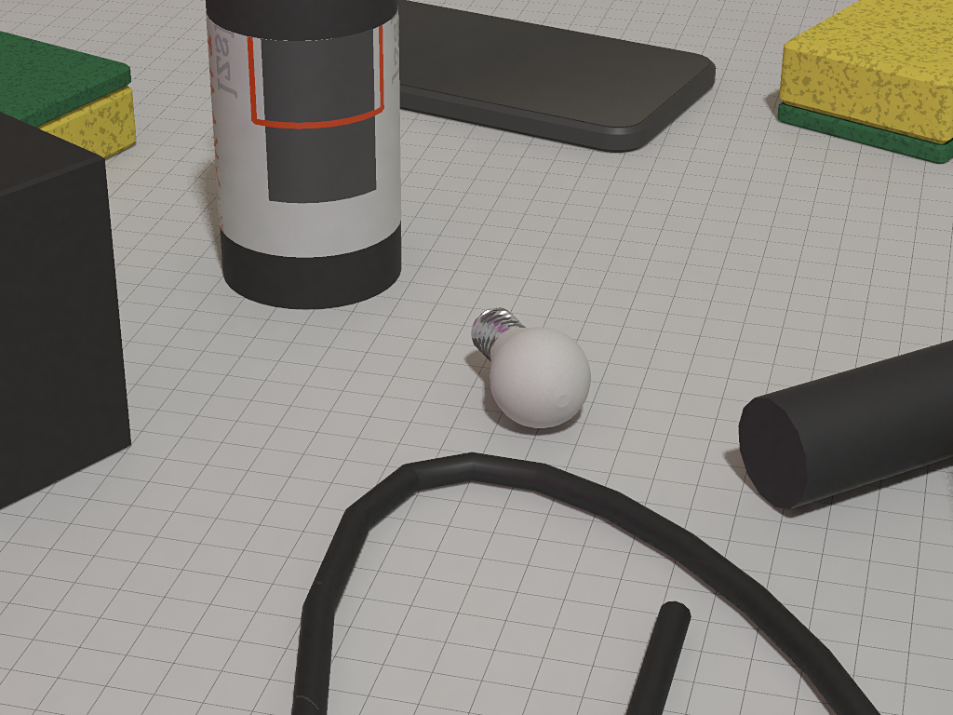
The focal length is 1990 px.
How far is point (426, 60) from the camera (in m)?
0.643
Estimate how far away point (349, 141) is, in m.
0.490
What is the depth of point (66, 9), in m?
0.708
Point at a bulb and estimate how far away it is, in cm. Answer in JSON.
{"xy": [531, 369], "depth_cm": 44.5}
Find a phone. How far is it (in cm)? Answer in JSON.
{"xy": [543, 78], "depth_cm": 63.0}
